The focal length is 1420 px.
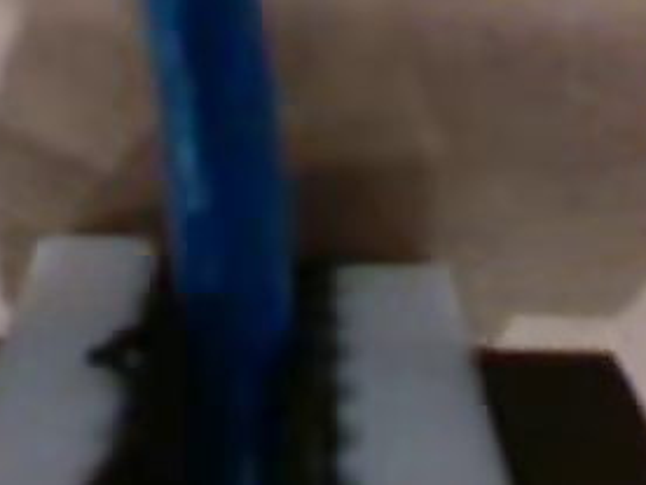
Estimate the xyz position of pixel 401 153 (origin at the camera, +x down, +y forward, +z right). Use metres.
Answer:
(-0.005, 0.088, 0.005)

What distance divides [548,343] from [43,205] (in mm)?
35

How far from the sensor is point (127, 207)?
91 millimetres

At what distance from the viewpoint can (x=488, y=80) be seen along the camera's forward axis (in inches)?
3.32

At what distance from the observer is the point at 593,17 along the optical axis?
8.1 cm

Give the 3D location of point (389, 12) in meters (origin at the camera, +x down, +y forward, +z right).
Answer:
(-0.013, 0.082, 0.004)

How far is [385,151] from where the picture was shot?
88mm

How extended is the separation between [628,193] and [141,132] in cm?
3.0

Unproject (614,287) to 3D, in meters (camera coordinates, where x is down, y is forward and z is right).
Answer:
(0.003, 0.093, 0.019)

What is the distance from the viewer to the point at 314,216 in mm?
91

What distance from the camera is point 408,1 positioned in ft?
0.268

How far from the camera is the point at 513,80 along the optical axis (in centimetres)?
8.4

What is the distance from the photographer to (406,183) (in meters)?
0.089

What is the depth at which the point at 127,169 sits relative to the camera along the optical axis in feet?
0.294
